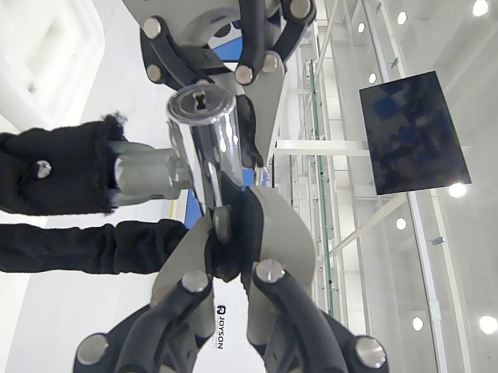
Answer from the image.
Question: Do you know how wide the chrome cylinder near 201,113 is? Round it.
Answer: Something like 2 cm.

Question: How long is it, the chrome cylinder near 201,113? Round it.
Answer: 4 cm.

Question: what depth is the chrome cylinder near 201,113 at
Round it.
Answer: I'd say 8 cm.

